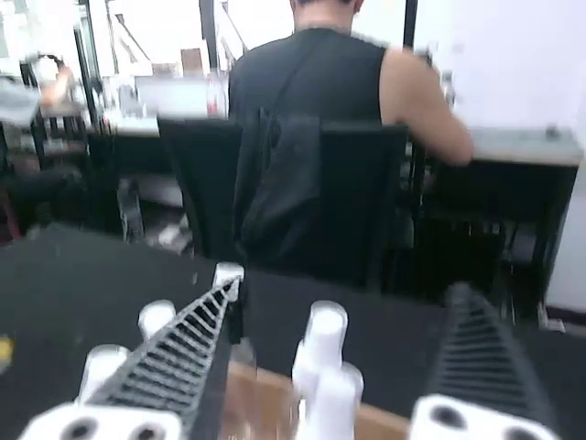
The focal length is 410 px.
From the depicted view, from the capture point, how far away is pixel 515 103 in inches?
63.58

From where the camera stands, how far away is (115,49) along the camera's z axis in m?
2.529

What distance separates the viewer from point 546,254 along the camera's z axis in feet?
5.152

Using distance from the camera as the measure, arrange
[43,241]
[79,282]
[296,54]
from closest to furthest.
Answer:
[79,282]
[43,241]
[296,54]

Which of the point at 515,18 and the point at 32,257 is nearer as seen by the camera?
the point at 32,257

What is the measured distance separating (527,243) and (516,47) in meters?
0.738

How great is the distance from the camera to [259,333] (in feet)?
1.298

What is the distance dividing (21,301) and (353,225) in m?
0.500

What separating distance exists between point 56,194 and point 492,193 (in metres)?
1.693

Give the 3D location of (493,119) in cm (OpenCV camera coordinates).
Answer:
(82.8, -38.5, 167.1)

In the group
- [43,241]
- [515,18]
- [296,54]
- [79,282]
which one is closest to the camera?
[79,282]

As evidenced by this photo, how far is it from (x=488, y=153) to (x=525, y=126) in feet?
1.079

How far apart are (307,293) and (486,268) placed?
1355 millimetres

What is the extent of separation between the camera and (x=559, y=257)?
4.866 ft

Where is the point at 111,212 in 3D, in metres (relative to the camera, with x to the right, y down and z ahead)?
(-0.853, -0.018, 2.021)

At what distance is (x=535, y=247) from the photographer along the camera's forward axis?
1.588 m

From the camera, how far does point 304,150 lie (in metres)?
0.635

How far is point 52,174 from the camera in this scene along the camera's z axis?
165.8cm

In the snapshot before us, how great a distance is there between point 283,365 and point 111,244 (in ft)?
1.153

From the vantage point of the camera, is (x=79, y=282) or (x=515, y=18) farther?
(x=515, y=18)

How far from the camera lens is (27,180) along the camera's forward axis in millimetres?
1601

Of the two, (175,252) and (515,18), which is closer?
(175,252)

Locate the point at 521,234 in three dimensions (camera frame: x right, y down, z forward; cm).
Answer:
(89.6, 7.0, 159.7)
